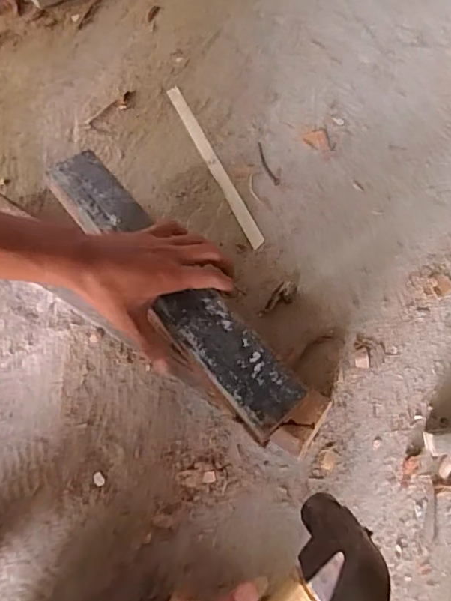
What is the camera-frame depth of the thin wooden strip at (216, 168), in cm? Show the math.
Edges: (172, 88), (260, 247)
Actual size across the line of sight ≈ 23.7 cm
Size in pixels = √((260 - 172)² + (247 - 88)²) = 182 px
Focal length ≈ 480 px
Depth = focal length · actual size / size in pixels = 480 · 23.7 / 182 = 62.5 cm
